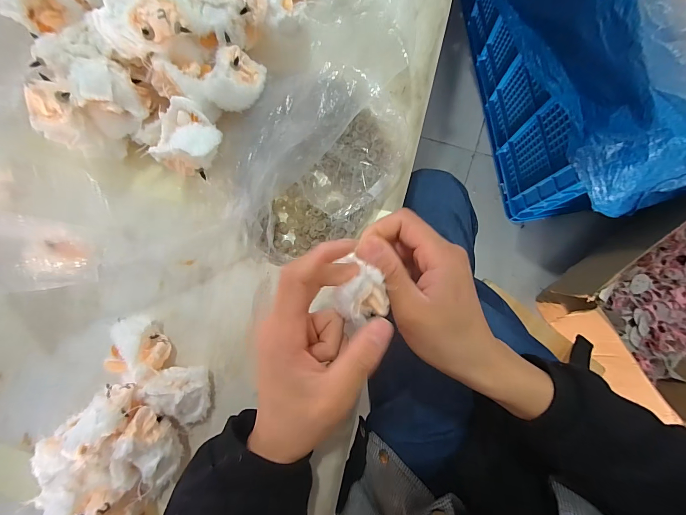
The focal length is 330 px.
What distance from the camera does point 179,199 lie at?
1.055ft

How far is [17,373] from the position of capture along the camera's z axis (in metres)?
0.33

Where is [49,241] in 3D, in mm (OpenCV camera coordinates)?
(-265, -15, 301)

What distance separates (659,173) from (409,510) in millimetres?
684

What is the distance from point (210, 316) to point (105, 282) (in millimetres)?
118

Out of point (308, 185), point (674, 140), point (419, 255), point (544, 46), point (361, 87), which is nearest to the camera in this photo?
point (419, 255)

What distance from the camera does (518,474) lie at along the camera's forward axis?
32.1 cm

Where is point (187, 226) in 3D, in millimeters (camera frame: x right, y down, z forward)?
(-151, -30, 324)

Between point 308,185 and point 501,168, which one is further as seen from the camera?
point 501,168

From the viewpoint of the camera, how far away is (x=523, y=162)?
2.859 feet

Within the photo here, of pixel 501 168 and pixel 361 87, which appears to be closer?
pixel 361 87

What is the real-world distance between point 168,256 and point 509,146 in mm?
921

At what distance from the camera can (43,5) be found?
295mm

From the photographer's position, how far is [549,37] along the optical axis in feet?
2.15

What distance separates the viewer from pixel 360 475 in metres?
0.43

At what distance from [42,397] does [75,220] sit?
0.574 feet

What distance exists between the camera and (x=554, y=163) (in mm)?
757

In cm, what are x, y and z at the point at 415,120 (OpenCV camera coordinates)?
(6.9, -13.0, 31.6)

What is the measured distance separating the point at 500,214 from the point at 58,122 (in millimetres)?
1013

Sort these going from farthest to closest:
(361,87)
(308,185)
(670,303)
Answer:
(670,303)
(308,185)
(361,87)

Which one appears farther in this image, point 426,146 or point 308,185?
point 426,146

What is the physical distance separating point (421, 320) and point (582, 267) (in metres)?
0.87

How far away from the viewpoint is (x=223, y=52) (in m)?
0.28
